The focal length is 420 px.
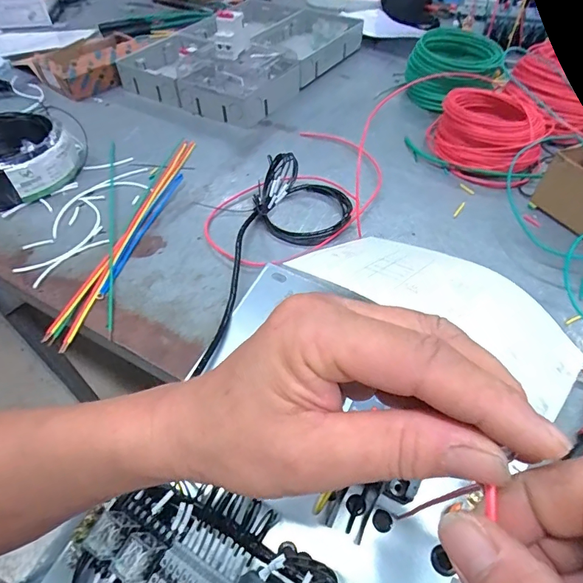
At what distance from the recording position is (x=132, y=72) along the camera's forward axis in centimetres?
89.4

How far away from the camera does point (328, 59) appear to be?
0.978 m

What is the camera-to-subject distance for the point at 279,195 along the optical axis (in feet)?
1.848

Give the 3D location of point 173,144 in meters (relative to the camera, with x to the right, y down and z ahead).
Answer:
(-0.219, -0.272, 0.779)

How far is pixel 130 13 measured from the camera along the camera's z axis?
1286 millimetres

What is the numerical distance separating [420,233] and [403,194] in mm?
98

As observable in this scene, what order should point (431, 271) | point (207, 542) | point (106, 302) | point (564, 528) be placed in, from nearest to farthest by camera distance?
point (564, 528), point (207, 542), point (431, 271), point (106, 302)

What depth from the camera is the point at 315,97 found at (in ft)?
2.976

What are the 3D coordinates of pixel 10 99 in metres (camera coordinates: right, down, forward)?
(-0.598, -0.408, 0.893)

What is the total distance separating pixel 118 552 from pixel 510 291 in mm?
453

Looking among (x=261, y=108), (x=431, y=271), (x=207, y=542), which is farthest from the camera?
(x=261, y=108)

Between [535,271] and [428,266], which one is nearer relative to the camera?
[428,266]

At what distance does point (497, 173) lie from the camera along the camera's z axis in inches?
26.99

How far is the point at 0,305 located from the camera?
2.188ft

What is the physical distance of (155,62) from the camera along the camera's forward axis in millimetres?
963

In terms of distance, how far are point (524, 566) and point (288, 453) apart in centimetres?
7.7

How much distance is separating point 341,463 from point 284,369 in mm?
38

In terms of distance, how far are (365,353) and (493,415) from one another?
4.3cm

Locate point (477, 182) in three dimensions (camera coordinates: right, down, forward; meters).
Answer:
(0.313, -0.184, 0.708)

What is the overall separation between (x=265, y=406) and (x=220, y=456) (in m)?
0.029

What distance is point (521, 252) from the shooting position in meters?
0.590

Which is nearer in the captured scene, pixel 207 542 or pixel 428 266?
pixel 207 542

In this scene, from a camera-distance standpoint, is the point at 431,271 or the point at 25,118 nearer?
the point at 431,271
